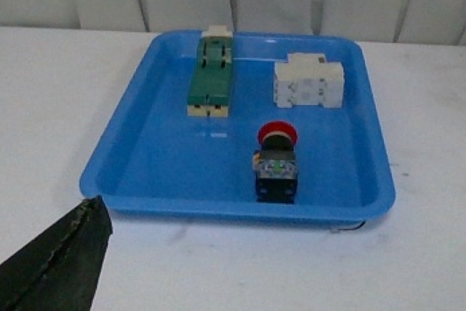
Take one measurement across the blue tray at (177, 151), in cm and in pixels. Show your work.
Real span ≈ 25.6 cm
Edges: (112, 117), (381, 136)
Span in pixels = √((381 - 112)² + (136 - 117)²) = 270 px
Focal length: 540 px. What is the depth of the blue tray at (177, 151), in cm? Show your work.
Depth = focal length · real span / span in pixels = 540 · 25.6 / 270 = 51.2 cm
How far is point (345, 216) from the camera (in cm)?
41.5
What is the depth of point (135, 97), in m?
0.549
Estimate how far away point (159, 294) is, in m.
0.388
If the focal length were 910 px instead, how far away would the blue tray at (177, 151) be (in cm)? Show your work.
Depth = focal length · real span / span in pixels = 910 · 25.6 / 270 = 86.3 cm
